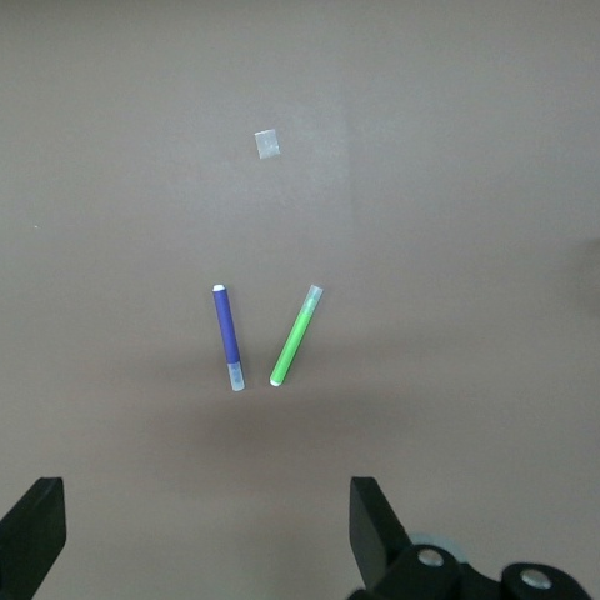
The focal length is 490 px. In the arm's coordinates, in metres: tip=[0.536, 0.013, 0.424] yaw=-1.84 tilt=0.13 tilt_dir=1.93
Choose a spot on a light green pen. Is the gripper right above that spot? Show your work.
Light green pen: pixel (298, 331)
Where the gripper would land: (268, 298)
Gap right in the image ≈ 0.036 m
Gap up in the image ≈ -0.039 m
Image right, in the arm's axes = (cos(yaw), sin(yaw)) = (cos(-1.84), sin(-1.84)) = (-0.266, -0.964)
Image up, in the arm's axes = (-sin(yaw), cos(yaw)) = (0.964, -0.266)
Move = gap right · image right + gap up · image up = 0.036 · (-0.266, -0.964) + (-0.039) · (0.964, -0.266) = (-0.047, -0.024) m
New position = tip + move = (0.536, 0.013) + (-0.047, -0.024) = (0.489, -0.011) m
Distance to move = √((-0.047)² + (-0.024)²) = 0.053 m
Lined up (within 0.02 m)? 0.053 ≥ 0.02, so no
